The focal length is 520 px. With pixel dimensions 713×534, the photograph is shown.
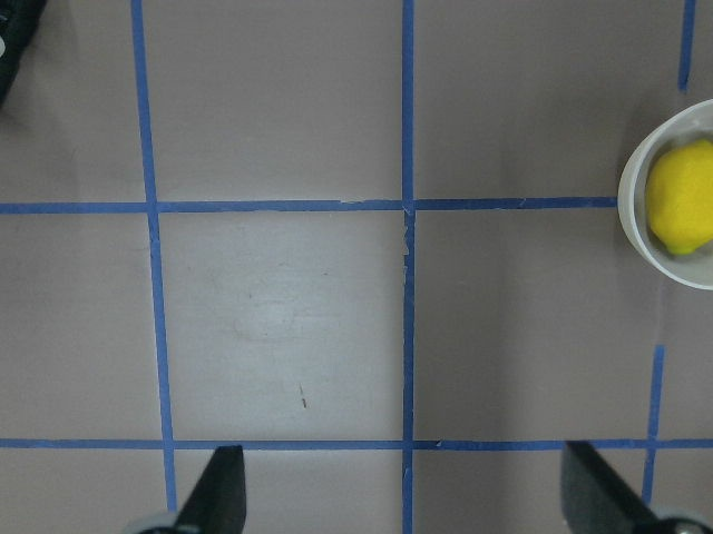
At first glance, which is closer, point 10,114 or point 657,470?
point 10,114

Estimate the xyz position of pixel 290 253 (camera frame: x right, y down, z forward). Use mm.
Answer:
(-65, -15, 487)

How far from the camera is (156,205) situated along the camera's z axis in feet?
1.581

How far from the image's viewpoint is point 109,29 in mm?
458

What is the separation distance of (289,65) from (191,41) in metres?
0.089

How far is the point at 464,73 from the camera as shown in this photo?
45.8cm

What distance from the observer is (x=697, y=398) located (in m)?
0.502

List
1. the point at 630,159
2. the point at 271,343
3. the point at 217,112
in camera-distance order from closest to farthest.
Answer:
the point at 630,159 → the point at 217,112 → the point at 271,343

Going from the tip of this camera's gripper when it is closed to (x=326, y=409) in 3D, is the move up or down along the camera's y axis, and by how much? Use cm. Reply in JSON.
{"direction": "down", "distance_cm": 8.2}

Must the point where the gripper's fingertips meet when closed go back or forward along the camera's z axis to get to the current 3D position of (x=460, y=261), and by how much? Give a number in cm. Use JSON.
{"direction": "forward", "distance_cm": 32.4}

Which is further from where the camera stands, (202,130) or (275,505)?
(275,505)

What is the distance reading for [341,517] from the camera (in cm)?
53.0

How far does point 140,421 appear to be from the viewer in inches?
20.37

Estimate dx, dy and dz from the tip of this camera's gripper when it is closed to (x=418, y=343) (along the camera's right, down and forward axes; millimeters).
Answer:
(44, 14, 338)

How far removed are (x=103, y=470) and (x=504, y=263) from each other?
1.483 feet

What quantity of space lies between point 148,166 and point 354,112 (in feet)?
0.642

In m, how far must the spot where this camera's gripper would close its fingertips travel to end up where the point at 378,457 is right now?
0.382

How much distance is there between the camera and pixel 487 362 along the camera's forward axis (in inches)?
19.69

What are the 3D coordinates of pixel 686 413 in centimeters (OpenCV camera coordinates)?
(32.1, 14.1, 50.4)

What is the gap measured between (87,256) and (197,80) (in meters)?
0.196

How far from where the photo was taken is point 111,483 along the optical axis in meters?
0.529

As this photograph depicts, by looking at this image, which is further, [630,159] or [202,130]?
[202,130]

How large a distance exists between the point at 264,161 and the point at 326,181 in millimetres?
60

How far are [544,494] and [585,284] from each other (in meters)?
0.218

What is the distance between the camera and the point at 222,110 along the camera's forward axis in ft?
1.530

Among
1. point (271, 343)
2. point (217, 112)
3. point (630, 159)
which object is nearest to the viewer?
point (630, 159)

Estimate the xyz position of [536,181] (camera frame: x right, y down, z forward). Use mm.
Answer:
(161, -80, 472)
